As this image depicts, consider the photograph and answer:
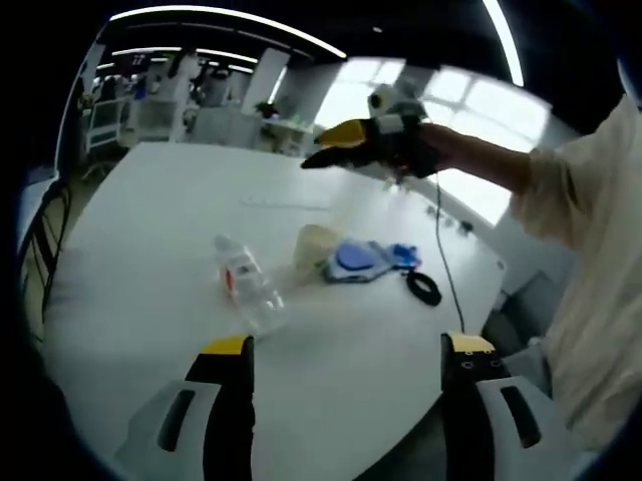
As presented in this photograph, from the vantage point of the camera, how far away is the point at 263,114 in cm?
277.1

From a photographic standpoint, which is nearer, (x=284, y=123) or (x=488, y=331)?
(x=488, y=331)

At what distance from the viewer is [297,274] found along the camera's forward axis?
37.7 cm

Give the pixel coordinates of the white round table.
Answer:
[131, 230]

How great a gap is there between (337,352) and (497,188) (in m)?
2.465

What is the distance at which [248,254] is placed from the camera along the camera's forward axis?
285mm

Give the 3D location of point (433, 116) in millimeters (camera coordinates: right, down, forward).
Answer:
(1234, -1748, 2274)

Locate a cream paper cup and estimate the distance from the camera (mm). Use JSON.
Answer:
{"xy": [315, 246], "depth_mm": 336}

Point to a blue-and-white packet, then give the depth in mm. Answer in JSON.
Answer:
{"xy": [360, 261], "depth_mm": 480}

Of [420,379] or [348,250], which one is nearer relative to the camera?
[420,379]

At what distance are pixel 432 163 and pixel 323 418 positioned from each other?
35.7 cm

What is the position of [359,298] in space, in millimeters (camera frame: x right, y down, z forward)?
(34, 96, 394)

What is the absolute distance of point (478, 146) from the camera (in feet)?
0.741

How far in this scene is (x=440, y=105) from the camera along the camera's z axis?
7.098 ft

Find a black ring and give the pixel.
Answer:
(425, 289)

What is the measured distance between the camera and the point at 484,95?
5.570 feet

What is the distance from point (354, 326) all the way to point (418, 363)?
0.134 m

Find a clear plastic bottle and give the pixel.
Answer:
[249, 287]

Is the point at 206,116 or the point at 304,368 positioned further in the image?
the point at 206,116

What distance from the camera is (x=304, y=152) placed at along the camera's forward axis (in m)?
2.689

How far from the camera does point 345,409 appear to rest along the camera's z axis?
20.6cm

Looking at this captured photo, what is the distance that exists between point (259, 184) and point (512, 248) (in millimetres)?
2394
